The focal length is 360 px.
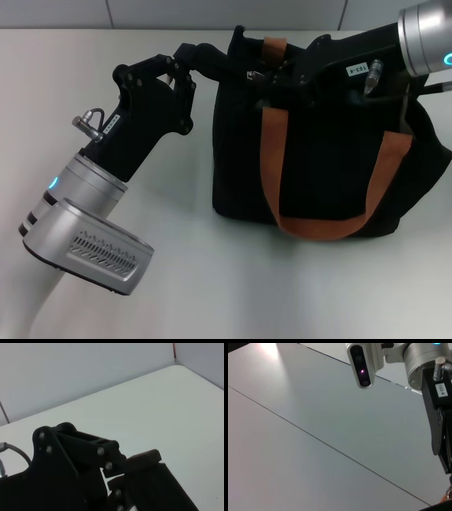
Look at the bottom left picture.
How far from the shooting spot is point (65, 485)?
0.194 m

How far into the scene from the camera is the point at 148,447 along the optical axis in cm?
60.3

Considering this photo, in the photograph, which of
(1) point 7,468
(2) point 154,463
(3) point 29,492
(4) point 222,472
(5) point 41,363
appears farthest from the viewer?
(5) point 41,363

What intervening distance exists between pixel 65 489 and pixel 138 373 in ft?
2.210

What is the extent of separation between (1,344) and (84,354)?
0.164m

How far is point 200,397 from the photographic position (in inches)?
27.75

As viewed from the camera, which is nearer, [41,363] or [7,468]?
[7,468]

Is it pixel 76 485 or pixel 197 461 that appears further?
pixel 197 461

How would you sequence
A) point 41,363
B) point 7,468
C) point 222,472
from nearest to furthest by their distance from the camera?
1. point 222,472
2. point 7,468
3. point 41,363

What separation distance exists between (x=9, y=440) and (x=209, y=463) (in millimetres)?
384

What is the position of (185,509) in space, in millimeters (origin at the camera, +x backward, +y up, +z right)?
(-165, -37, 33)

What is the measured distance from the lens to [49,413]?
769 millimetres

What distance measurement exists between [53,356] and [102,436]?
20.7 cm

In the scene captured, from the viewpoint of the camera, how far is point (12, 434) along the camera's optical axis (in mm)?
727

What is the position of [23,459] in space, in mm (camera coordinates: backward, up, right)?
(-643, -57, -154)

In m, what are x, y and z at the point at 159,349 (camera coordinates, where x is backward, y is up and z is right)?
(-0.835, 0.178, 0.108)

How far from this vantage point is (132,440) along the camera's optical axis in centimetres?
63.0

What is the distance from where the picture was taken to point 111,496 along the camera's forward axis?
18.7 cm

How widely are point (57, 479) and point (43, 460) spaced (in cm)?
1.3

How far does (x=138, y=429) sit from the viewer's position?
25.80 inches

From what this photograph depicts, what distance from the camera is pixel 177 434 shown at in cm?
61.7

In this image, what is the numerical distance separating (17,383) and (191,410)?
1.147 ft

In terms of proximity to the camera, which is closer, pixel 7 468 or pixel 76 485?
pixel 76 485
